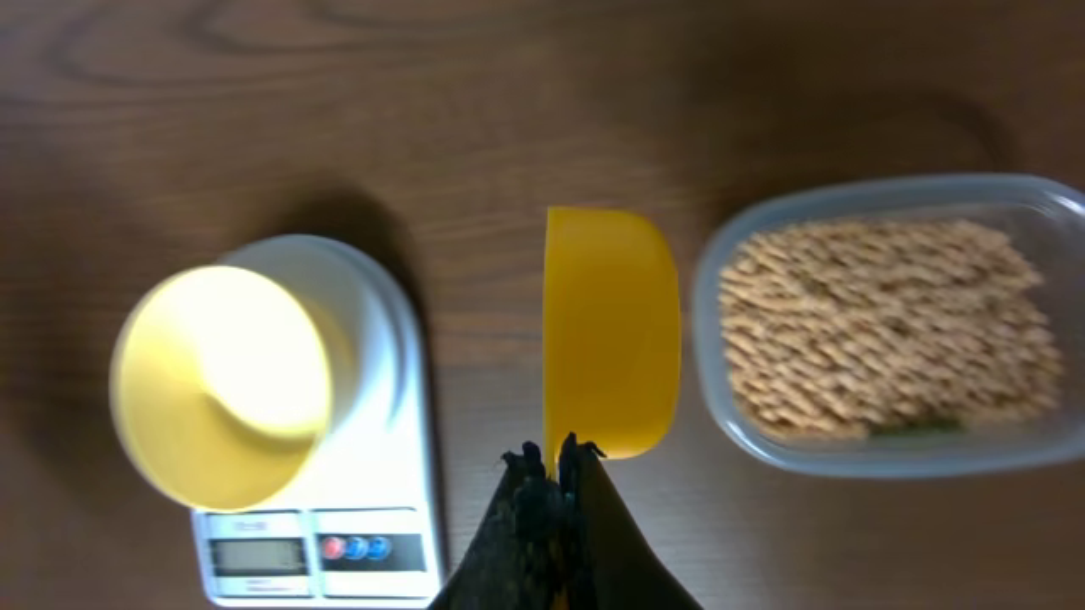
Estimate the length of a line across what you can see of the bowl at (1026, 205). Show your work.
Actual size ≈ 12.2 cm
Edges: (888, 180), (888, 476)
Apparent size = 476 - 180 = 296 px
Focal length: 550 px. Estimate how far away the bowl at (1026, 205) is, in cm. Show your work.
Distance = focal length × actual size / apparent size = 550 × 12.2 / 296 = 22.7 cm
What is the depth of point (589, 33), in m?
0.323
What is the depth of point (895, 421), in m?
0.240
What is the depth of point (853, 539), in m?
0.290
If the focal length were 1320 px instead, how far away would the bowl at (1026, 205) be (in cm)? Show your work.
Distance = focal length × actual size / apparent size = 1320 × 12.2 / 296 = 54.4 cm
